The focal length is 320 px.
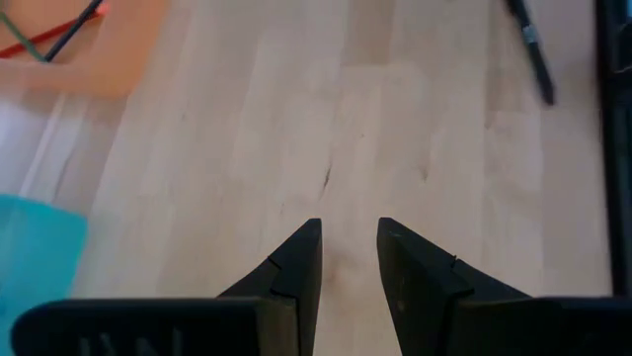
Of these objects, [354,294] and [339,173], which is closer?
[354,294]

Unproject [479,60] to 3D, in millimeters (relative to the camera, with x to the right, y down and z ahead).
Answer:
(157, -118, 310)

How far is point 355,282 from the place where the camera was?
0.897ft

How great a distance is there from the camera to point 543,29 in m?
0.31

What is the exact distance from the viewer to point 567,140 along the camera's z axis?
0.28 meters

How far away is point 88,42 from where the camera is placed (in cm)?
38.8

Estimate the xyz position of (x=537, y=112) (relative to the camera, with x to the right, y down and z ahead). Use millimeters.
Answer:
(200, -63, 289)

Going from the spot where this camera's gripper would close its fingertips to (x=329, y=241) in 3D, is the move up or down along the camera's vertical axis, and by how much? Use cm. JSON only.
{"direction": "down", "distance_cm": 3.4}

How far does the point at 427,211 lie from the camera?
0.28 metres

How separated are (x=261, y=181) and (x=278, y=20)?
7.35 inches

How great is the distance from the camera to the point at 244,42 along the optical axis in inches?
14.00

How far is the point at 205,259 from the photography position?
297 millimetres

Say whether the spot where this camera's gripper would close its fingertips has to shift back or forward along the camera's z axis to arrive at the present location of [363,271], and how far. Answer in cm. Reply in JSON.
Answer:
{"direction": "forward", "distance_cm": 16.5}

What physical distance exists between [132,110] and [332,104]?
0.22m

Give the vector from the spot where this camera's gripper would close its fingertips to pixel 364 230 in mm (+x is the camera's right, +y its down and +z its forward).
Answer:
(31, 24, 174)

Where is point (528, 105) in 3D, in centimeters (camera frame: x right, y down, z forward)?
(19.4, -7.0, 29.2)

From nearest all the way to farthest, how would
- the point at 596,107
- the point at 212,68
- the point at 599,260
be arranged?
1. the point at 599,260
2. the point at 596,107
3. the point at 212,68

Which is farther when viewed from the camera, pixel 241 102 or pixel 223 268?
pixel 241 102

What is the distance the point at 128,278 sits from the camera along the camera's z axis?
0.30 metres

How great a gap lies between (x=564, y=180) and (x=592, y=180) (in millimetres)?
22

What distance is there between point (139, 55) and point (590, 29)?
1.523 feet

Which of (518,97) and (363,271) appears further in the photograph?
(518,97)

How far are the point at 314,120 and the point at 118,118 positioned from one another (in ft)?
0.72

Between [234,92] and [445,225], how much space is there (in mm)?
248

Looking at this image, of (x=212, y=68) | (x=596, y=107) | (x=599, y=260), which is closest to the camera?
(x=599, y=260)

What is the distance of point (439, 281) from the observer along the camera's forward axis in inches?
2.50

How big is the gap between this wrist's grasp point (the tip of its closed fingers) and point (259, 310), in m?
0.07
